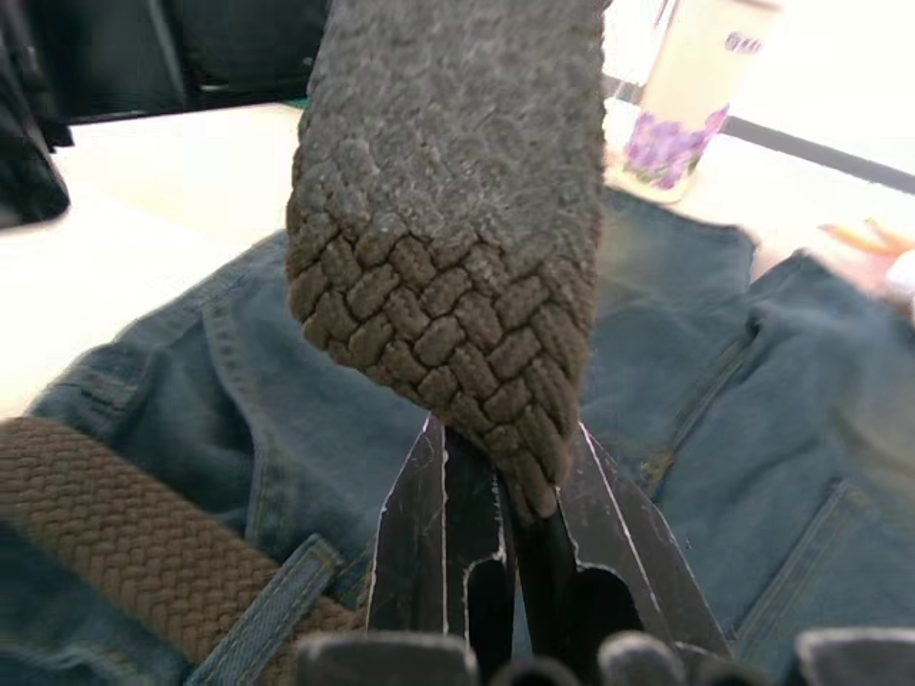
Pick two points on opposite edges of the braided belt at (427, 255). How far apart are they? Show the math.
Actual span ≈ 3.8 cm
Opposite edges: (288, 251), (597, 261)
Span in pixels = sqrt((597 - 288)^2 + (261 - 251)^2) = 309 px
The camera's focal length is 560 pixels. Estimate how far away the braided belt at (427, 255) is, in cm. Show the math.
Depth = focal length * actual span / span in pixels = 560 * 3.8 / 309 = 6.9 cm
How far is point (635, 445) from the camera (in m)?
0.242
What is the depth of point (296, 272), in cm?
7.2
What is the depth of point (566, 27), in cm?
7.3
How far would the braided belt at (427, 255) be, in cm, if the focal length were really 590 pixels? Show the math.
Depth = focal length * actual span / span in pixels = 590 * 3.8 / 309 = 7.3 cm
